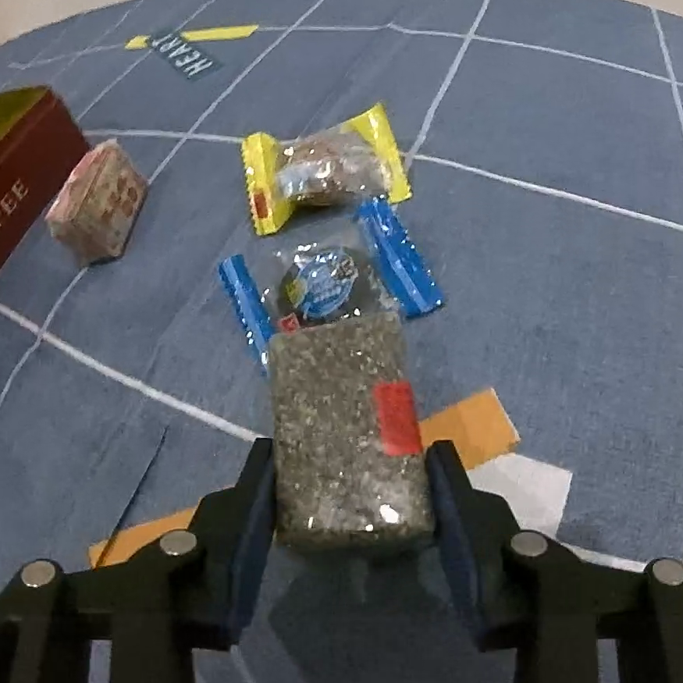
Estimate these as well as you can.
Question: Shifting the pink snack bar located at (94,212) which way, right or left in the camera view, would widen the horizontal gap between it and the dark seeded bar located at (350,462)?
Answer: left

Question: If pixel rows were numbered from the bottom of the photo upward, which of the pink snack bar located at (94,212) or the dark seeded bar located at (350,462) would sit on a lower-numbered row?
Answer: the dark seeded bar

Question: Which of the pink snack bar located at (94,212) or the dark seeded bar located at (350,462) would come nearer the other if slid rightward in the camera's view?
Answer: the pink snack bar

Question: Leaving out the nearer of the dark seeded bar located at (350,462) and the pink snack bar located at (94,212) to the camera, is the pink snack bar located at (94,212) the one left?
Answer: yes

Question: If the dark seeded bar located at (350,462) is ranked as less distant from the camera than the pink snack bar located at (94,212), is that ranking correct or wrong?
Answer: correct

